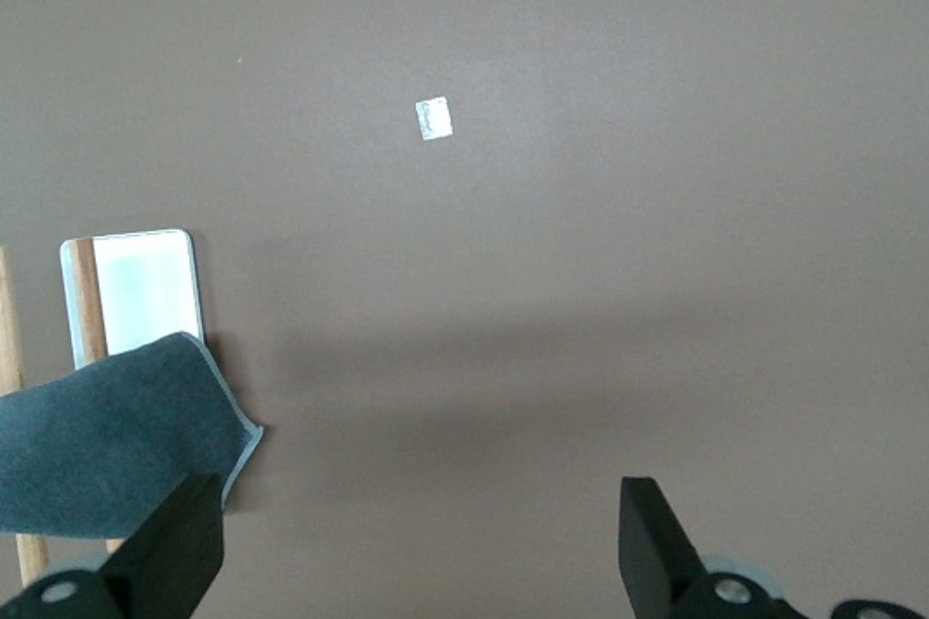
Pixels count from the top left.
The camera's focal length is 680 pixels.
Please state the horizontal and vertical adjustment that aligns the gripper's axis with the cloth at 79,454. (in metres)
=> Left by 0.234 metres, down by 0.099 metres.
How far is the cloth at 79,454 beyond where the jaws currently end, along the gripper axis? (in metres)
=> Around 0.248 metres.
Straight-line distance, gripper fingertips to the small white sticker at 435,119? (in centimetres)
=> Around 39.4 centimetres.
